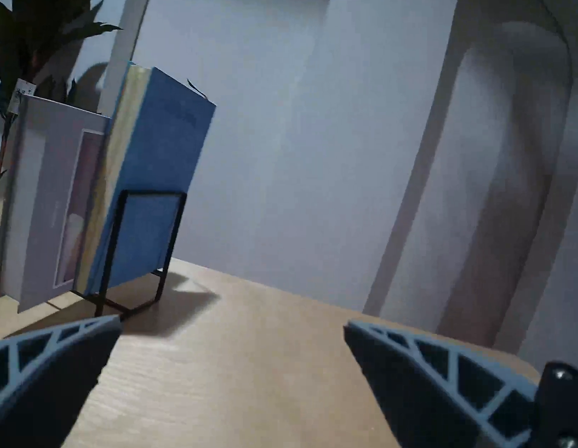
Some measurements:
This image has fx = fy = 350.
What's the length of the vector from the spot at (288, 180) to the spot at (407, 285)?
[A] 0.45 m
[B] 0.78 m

[B]

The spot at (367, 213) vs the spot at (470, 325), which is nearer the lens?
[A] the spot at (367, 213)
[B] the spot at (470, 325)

[A]

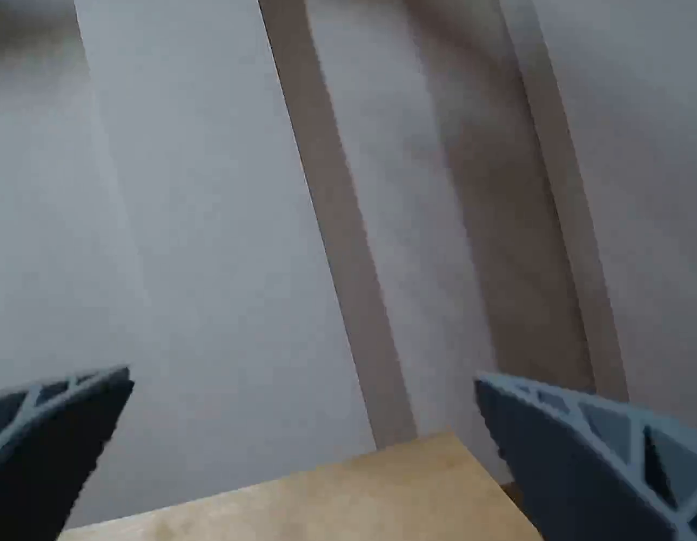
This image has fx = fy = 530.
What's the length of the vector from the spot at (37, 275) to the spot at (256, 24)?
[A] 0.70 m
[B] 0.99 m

[B]

